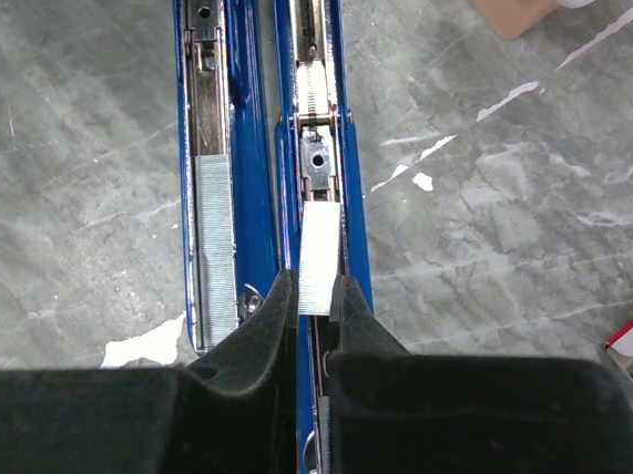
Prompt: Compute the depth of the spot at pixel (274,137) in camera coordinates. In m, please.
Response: 0.19 m

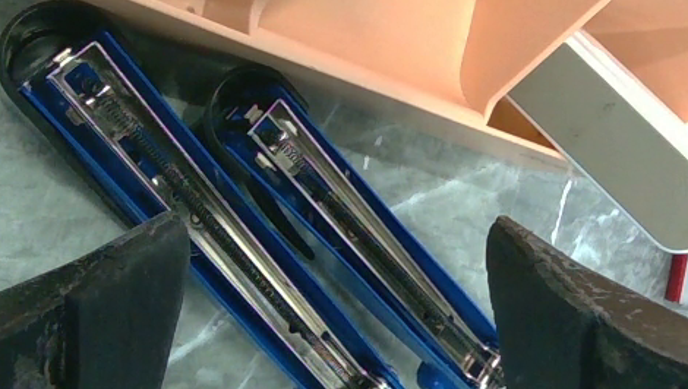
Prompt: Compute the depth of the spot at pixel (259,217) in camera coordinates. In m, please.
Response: 0.18 m

